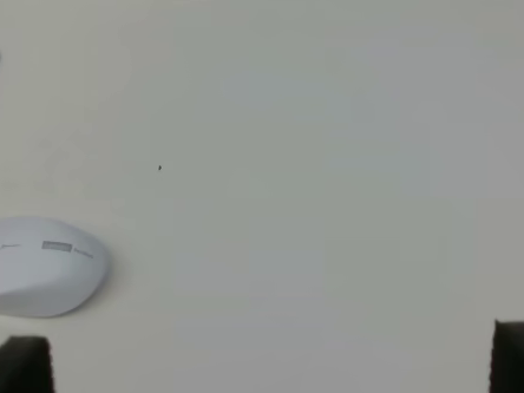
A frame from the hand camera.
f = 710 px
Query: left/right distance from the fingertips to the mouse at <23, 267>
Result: left: 12.4 centimetres
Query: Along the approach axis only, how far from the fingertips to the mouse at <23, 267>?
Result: approximately 24.0 centimetres
